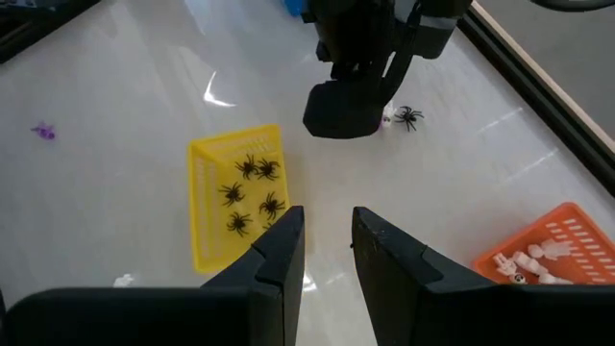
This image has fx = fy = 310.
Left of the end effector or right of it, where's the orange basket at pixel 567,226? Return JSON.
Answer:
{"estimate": "right"}
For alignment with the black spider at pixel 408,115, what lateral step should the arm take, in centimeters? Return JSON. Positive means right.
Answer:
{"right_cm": 11.7}
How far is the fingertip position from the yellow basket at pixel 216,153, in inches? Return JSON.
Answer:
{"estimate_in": 12.1}
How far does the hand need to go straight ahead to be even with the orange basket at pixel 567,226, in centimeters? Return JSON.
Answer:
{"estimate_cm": 16.9}
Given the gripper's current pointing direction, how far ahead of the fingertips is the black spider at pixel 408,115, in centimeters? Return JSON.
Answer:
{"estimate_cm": 28.8}
